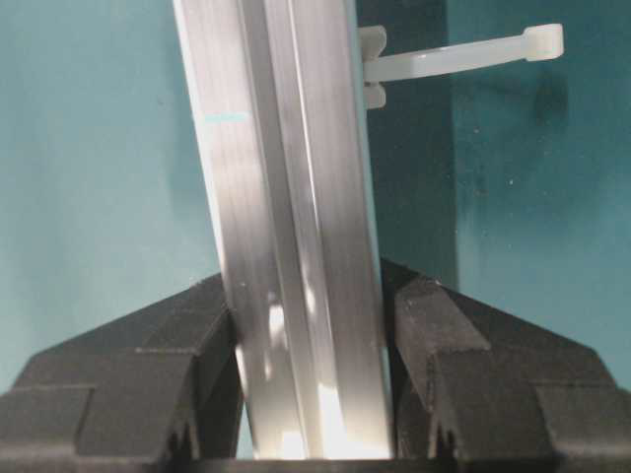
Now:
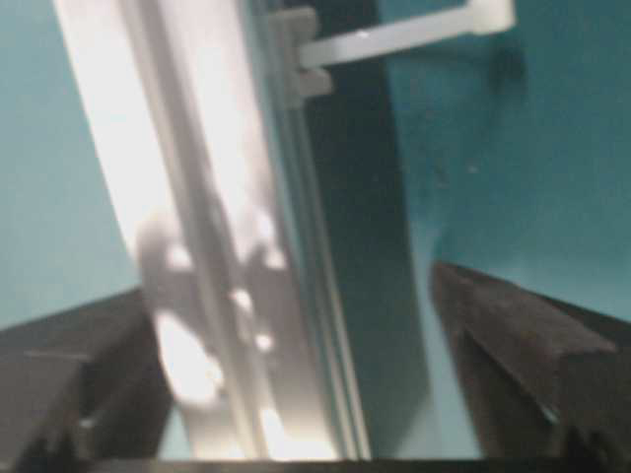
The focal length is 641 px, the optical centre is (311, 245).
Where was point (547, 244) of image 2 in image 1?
[570, 254]
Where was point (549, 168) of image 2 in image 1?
[579, 187]
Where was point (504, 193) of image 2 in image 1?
[537, 206]
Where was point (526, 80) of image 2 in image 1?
[567, 108]
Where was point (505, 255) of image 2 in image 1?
[532, 261]
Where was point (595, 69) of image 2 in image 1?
out of view
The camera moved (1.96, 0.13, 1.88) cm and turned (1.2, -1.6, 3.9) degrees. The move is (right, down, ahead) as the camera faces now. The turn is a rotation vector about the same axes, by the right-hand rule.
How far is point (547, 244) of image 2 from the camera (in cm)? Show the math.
In image 1: (570, 254)
Lens distortion: small
Corrected for the turn = (570, 254) rotated by (-1.2, 1.6, -3.9) degrees = (592, 249)
Shift in x = 592 - 547 = 45 px
Pixels from centre = 592 - 311 = 281 px
Depth = (focal length × move right - pixels from centre × move ahead) / shift = (641 × 1.96 - 281 × 1.88) / 45 = (1256.36 - 528.28) / 45 = 728.08 / 45 = 16.2 cm
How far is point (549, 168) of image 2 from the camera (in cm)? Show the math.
In image 1: (579, 187)
Lens distortion: small
Corrected for the turn = (579, 187) rotated by (-1.2, 1.6, -3.9) degrees = (596, 181)
Shift in x = 596 - 549 = 47 px
Pixels from centre = 596 - 311 = 285 px
Depth = (focal length × move right - pixels from centre × move ahead) / shift = (641 × 1.96 - 285 × 1.88) / 47 = (1256.36 - 535.8) / 47 = 720.56 / 47 = 15.3 cm
